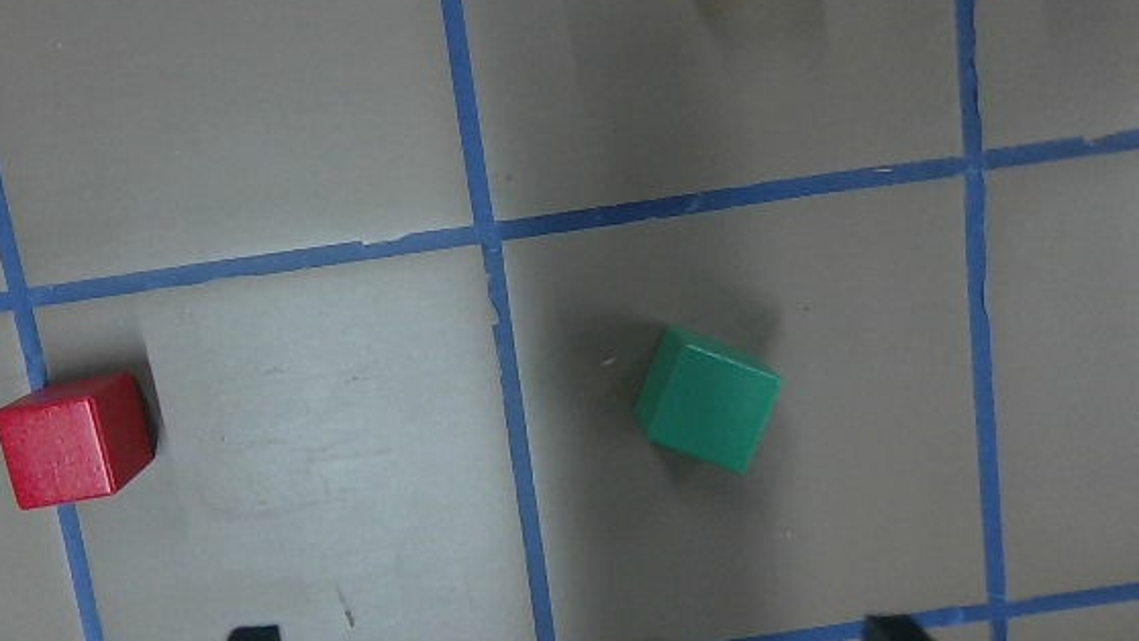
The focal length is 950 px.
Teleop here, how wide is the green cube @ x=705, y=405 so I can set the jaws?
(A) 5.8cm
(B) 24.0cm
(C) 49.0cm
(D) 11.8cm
(A)
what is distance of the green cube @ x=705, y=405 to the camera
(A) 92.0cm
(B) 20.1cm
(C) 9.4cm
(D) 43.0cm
(D)
